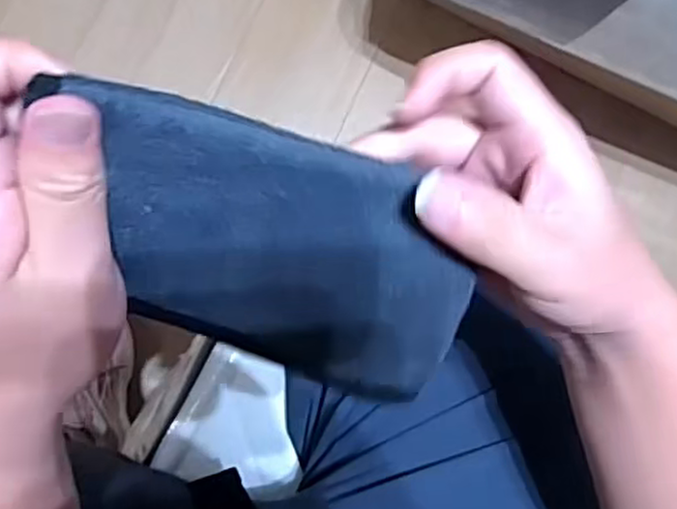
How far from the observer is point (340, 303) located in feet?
0.826

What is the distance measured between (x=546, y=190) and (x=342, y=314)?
0.083 metres

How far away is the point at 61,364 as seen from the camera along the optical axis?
0.726ft

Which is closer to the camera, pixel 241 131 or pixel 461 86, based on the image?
pixel 241 131

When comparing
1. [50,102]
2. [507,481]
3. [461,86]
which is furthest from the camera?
[507,481]

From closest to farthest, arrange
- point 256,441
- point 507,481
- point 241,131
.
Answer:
point 241,131 → point 507,481 → point 256,441

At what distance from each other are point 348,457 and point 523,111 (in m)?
0.281

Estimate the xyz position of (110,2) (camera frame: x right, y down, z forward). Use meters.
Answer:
(-0.325, -0.360, 1.026)

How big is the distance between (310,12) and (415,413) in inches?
30.11

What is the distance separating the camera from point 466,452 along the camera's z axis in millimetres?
421

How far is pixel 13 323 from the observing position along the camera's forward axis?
0.207 metres

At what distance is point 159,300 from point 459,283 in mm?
109

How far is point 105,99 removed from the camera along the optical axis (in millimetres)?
203

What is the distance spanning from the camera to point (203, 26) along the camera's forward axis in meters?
1.024

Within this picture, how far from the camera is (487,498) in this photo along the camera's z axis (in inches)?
16.28

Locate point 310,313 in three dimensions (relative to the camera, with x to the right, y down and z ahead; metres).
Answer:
(-0.010, 0.021, 0.256)

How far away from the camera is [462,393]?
42.8 cm

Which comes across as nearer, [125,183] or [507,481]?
[125,183]

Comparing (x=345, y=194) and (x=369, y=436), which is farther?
(x=369, y=436)

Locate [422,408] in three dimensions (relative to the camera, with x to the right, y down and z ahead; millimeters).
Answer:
(51, 93, 434)

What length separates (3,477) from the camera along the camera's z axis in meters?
0.233

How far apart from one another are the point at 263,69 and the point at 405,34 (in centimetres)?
21.6

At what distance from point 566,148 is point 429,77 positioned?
0.176 ft
